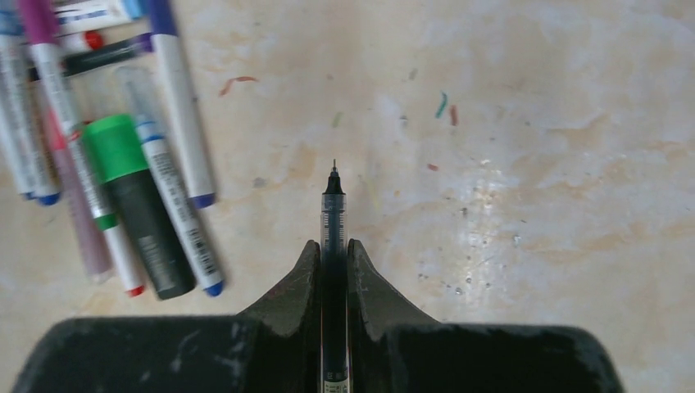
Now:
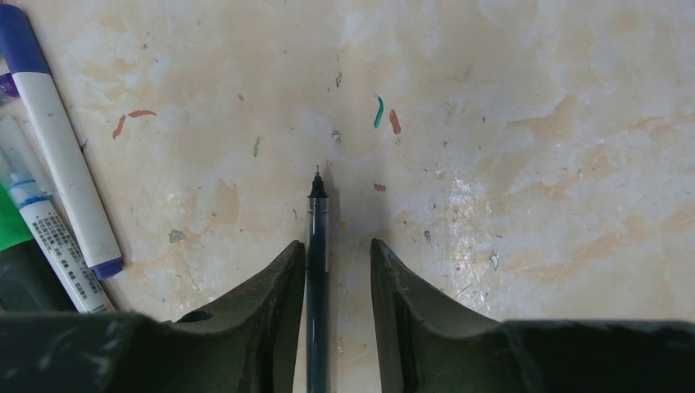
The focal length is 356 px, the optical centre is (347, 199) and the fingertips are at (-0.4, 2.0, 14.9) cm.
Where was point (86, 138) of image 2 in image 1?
[198, 93]
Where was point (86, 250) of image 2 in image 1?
[191, 183]
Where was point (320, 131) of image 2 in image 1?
[391, 114]
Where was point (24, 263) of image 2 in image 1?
[141, 186]
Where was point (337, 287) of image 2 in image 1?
[384, 243]
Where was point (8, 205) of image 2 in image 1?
[133, 139]
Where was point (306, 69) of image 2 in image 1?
[388, 61]
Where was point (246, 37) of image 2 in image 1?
[342, 28]
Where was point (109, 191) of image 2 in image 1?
[211, 138]
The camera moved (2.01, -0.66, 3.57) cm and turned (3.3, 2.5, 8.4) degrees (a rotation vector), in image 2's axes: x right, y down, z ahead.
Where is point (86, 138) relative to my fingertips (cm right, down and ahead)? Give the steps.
Same point in image 1: (198, 93)
Lens distortion: small
With the camera's turn undone = (198, 93) rotated by (-3.3, -2.5, -8.4) degrees = (169, 137)
Shift in x = 169 − 86 = 83 px
Pixels from centre = 169 − 347 = -178 px
Depth = (focal length × move right − pixels from centre × move ahead) / shift = (356 × 2.01 − (-178) × 3.57) / 83 = (715.56 − (-635.46)) / 83 = 1351.02 / 83 = 16.3 cm
Right of the camera ≈ -12.2 cm
Down from the camera ≈ -2.8 cm
From the fingertips = (right, down, depth) − fingertips = (-12.2, -2.8, 16.3) − (-0.4, 2.0, 14.9) = (-11.8, -4.8, 1.4) cm
If I closed now, would that point be between the fingertips? no
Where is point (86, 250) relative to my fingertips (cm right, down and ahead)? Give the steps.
Same point in image 1: (191, 183)
Lens distortion: small
With the camera's turn undone = (191, 183) rotated by (-3.3, -2.5, -8.4) degrees = (173, 228)
Shift in x = 173 − 86 = 87 px
Pixels from centre = 173 − 347 = -174 px
Depth = (focal length × move right − pixels from centre × move ahead) / shift = (356 × 2.01 − (-174) × 3.57) / 87 = (715.56 − (-621.18)) / 87 = 1336.74 / 87 = 15.4 cm
Right of the camera ≈ -11.5 cm
Down from the camera ≈ 2.2 cm
From the fingertips = (right, down, depth) − fingertips = (-11.5, 2.2, 15.4) − (-0.4, 2.0, 14.9) = (-11.1, 0.2, 0.5) cm
If I closed now, would that point be between the fingertips? no
